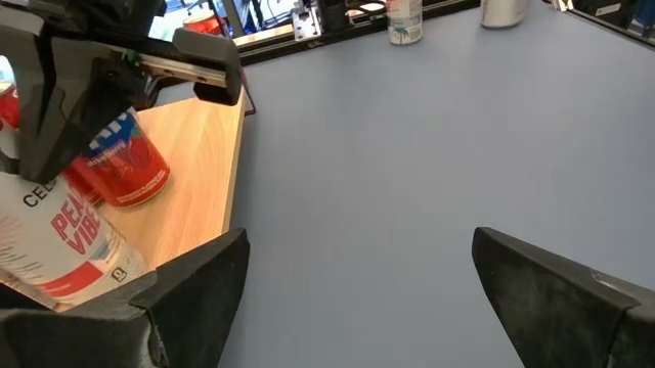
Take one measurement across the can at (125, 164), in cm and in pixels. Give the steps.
Actual size ~ 6.5 cm
Opposite edges: (95, 188), (152, 143)
Size in pixels = sqrt((152 - 95)**2 + (188 - 143)**2) = 73 px
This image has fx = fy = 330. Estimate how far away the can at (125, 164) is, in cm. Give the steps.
Distance from the camera = focal length * actual size / size in pixels = 330 * 6.5 / 73 = 29.4 cm
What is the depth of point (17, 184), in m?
0.179
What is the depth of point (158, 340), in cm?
6.1
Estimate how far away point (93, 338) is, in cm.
4.6
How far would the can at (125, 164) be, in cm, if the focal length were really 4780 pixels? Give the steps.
Distance from the camera = focal length * actual size / size in pixels = 4780 * 6.5 / 73 = 425.6 cm
